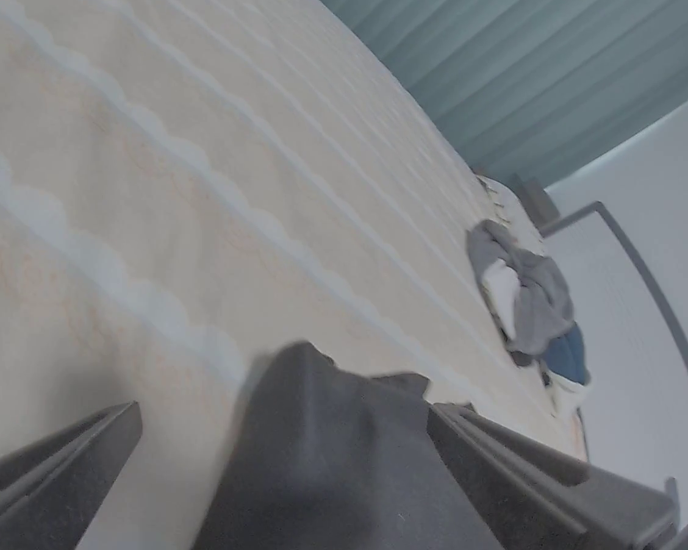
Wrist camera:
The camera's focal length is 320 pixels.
Operator: Judging by depth only, is point x=497, y=310 nearer to the viewer than point x=383, y=14? (Y/N)
Robot: Y
Operator: From where this photo was taken, how far away is point x=171, y=72? Round it.
Robot: That's 16 cm.
Operator: In terms of distance from the camera, by what margin does point x=540, y=67 exceed point x=47, y=182? Round it.
Robot: Roughly 113 cm farther from the camera.
Operator: Guess how far point x=99, y=191 is from the lens. Round it.
Robot: I'd estimate 10 cm.
Operator: How far does point x=221, y=25 lie from the point of view of this shot? Round it.
Robot: Maybe 23 cm.
